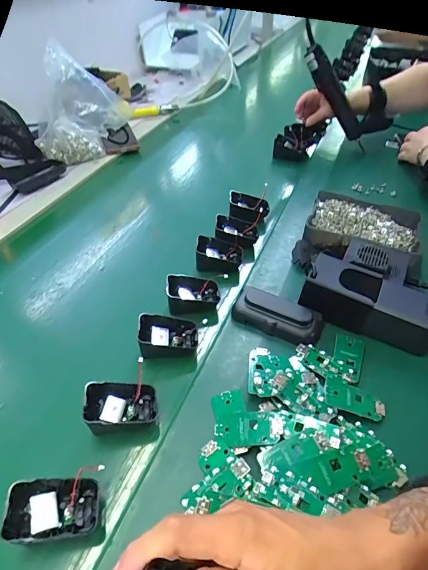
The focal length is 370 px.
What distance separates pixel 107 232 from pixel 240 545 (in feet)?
1.717

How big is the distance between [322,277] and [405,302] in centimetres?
9.8

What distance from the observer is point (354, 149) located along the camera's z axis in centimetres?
80.6

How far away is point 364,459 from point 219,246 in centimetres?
33.7

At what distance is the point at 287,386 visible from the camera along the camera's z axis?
380 mm

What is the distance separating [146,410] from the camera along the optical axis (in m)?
0.383

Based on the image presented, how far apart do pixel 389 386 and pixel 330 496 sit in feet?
0.489

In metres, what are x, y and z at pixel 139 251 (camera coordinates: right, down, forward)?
(-0.122, -0.055, 0.614)

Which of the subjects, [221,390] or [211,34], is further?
[211,34]

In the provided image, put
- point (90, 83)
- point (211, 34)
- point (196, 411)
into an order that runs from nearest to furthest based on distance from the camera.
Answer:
point (196, 411) → point (90, 83) → point (211, 34)

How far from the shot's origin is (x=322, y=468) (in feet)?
1.054

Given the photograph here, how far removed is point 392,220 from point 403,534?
1.519ft

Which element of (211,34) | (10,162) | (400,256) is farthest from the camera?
(211,34)

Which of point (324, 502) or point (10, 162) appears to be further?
point (10, 162)

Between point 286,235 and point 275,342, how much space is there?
21.3 centimetres

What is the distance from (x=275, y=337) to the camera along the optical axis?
1.478 ft

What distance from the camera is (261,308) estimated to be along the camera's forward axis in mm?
450

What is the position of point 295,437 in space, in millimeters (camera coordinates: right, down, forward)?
(74, 138, 339)

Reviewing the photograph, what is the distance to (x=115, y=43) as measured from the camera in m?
1.410

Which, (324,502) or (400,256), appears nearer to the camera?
(324,502)

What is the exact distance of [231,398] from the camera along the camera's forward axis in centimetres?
38.2

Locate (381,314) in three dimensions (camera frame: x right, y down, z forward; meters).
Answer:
(0.191, 0.034, 0.428)

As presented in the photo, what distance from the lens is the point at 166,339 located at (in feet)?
1.418
